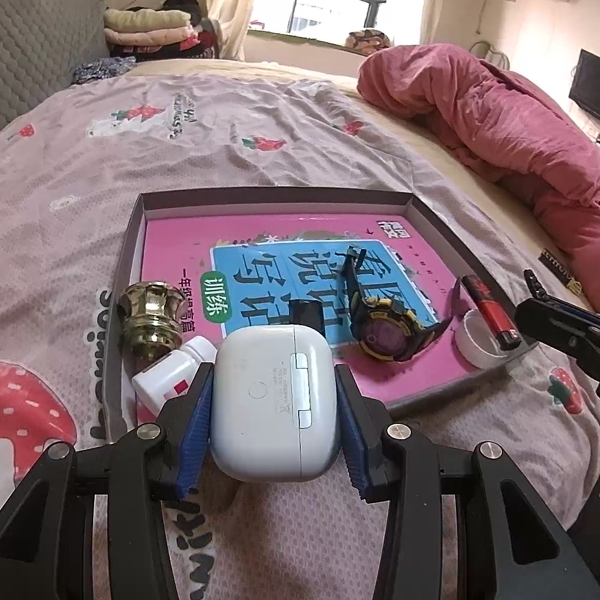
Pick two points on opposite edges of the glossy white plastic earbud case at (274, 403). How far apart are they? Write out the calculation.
Real span ≈ 4.1 cm
Edge pixels: (212, 403), (337, 403)
Span in pixels = 337 − 212 = 125 px
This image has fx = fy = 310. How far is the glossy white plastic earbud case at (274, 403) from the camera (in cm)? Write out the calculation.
Distance from the camera = focal length × real span / span in pixels = 310 × 4.1 / 125 = 10.2 cm
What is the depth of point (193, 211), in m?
0.286
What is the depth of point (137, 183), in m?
0.328
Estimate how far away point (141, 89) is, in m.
0.614
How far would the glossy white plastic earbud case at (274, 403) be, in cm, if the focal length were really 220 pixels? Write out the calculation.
Distance from the camera = focal length × real span / span in pixels = 220 × 4.1 / 125 = 7.2 cm
